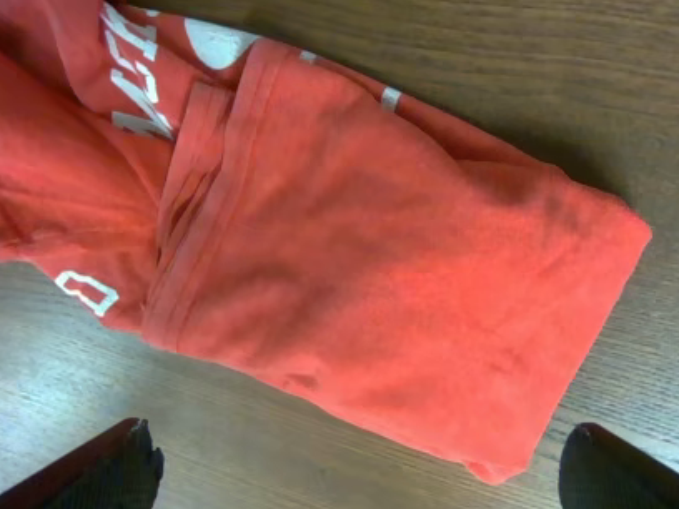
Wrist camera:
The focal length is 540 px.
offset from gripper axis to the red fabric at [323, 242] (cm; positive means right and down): -1.6, 2.5
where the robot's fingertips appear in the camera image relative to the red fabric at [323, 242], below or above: below
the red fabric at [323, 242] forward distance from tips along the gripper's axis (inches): 5.9
